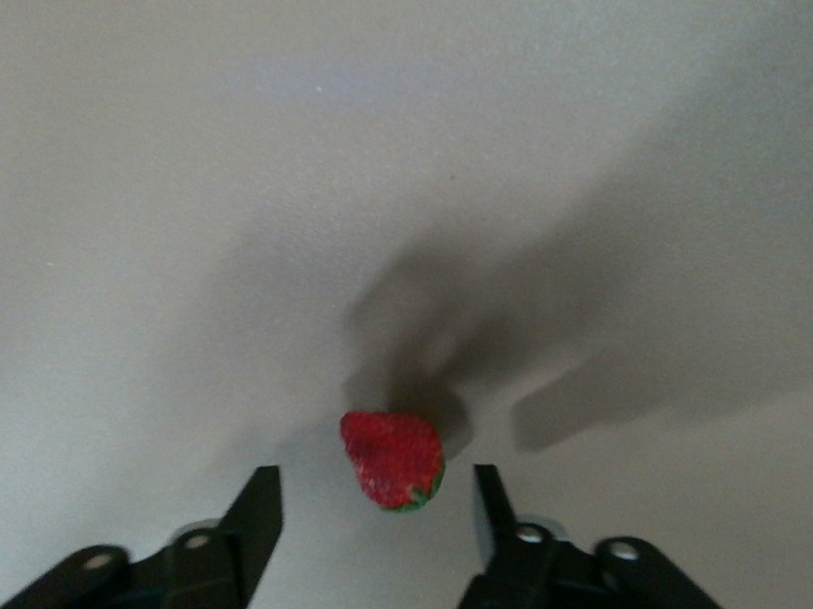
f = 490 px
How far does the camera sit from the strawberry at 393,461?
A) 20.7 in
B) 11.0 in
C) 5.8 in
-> C
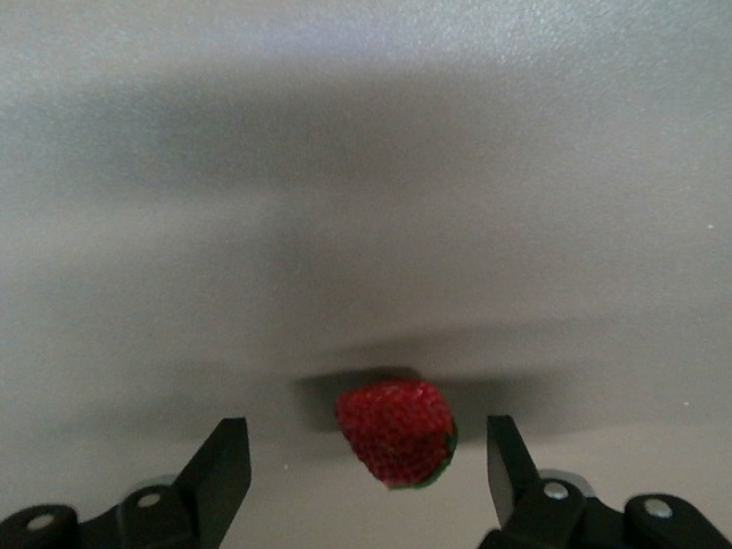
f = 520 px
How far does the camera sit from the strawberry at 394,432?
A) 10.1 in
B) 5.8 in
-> B
